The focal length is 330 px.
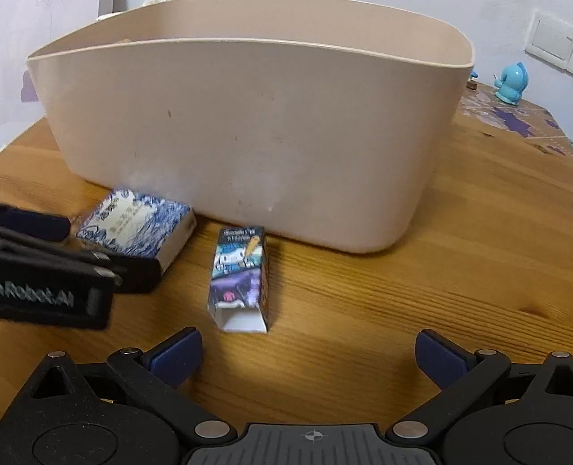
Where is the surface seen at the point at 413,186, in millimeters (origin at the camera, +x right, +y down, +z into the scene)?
(59, -22, 148)

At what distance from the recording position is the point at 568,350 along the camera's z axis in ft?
0.461

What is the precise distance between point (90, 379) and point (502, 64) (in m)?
0.638

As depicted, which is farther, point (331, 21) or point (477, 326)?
point (331, 21)

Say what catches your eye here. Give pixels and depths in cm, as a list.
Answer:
- patterned box [135,226]: 17.7 cm
- blue figurine [511,85]: 39.0 cm
- carton [240,278]: 15.2 cm
- bin [248,128]: 13.7 cm
- wall socket [564,44]: 34.7 cm

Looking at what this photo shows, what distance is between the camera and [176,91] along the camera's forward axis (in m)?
0.133

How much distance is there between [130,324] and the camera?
15.9 centimetres

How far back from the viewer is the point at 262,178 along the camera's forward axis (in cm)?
15.8

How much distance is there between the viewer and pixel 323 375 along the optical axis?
14.3cm

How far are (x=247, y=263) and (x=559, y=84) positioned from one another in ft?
2.022

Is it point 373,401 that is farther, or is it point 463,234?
point 463,234

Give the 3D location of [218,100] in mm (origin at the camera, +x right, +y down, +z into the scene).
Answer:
(-29, -55, 130)

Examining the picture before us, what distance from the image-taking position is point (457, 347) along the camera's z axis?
9.8 cm

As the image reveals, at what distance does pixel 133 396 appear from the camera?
68 mm

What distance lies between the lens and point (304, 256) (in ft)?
0.628

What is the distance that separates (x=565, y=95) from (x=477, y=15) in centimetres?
21.6

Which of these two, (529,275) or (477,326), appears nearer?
(477,326)

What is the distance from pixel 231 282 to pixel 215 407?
0.188 ft
